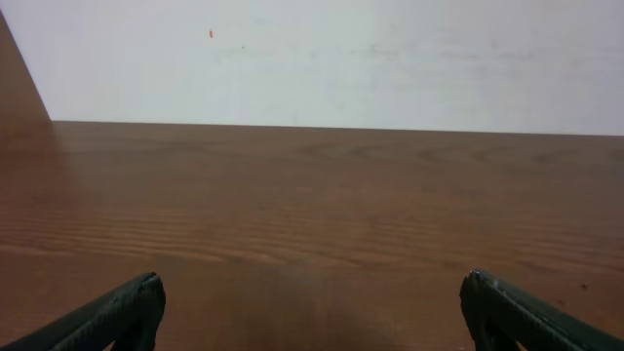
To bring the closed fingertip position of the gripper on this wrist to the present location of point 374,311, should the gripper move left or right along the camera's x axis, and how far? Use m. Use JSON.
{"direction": "right", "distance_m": 0.053}

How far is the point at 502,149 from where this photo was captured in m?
0.545

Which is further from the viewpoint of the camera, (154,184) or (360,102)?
(360,102)

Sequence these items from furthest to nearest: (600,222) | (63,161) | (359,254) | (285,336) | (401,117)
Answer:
(401,117) → (63,161) → (600,222) → (359,254) → (285,336)

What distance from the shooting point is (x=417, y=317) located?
0.268 meters

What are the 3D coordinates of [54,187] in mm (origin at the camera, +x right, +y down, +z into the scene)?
(-355, 15, 427)

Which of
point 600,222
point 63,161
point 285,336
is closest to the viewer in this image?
point 285,336

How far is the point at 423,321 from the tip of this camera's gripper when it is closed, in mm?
213

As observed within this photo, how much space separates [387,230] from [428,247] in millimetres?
47

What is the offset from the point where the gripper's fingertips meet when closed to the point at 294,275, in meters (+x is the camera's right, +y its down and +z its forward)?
(-0.018, 0.062, 0.210)

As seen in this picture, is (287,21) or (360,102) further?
(360,102)

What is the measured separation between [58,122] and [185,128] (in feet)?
0.876

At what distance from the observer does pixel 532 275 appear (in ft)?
1.015

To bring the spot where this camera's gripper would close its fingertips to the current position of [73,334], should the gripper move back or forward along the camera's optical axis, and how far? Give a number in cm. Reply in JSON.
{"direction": "back", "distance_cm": 3.5}

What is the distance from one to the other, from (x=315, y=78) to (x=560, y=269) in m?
0.445

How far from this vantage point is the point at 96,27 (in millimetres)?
541

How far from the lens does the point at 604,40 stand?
1.712 feet

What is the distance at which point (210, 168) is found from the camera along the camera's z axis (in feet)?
1.569

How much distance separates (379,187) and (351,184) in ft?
0.129

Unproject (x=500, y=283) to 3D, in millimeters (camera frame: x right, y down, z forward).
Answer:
(48, 27, 80)

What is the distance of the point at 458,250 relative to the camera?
33.8cm

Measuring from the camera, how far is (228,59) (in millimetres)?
560

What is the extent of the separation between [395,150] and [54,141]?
593 mm

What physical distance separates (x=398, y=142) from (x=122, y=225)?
436 mm

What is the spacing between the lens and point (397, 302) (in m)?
0.280

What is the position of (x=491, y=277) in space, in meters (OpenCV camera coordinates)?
(0.047, 0.027, 0.084)
